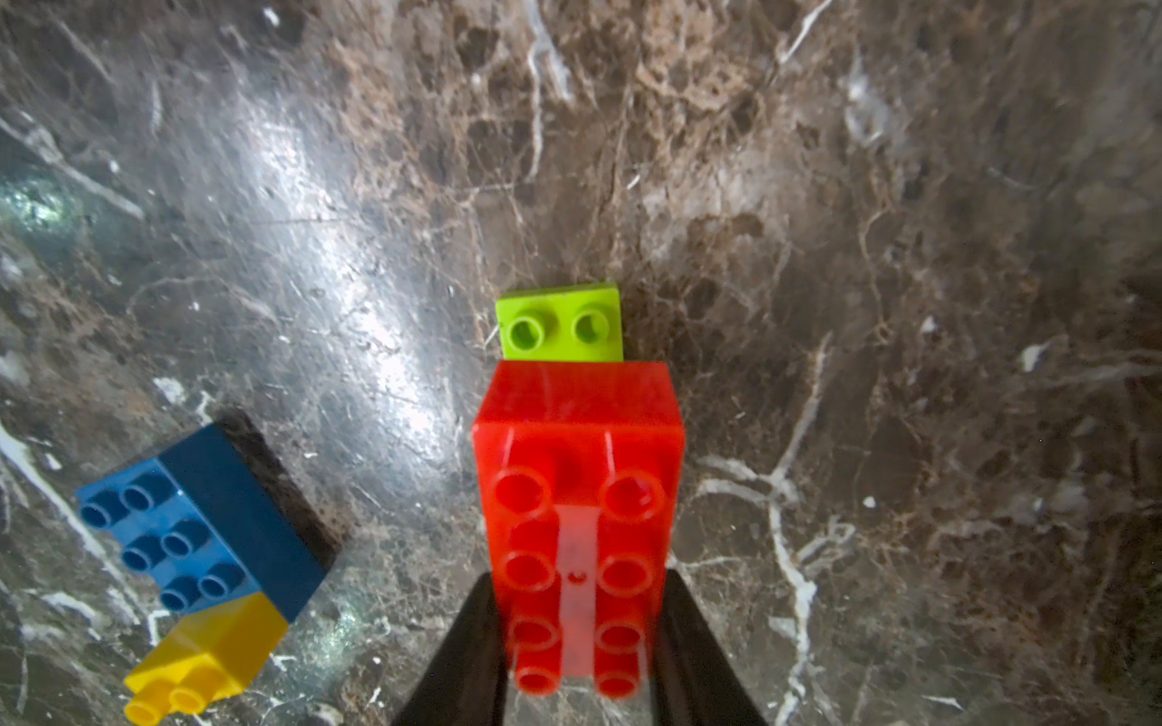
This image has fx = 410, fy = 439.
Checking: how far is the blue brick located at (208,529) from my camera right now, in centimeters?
12.1 centimeters
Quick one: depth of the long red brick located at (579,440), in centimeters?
6.3 centimeters
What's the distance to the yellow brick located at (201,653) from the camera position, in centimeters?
11.2 centimeters
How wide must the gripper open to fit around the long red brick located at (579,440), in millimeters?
32 millimeters
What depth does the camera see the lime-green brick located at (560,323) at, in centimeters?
10.5 centimeters
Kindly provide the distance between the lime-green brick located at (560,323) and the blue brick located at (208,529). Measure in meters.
0.120 meters
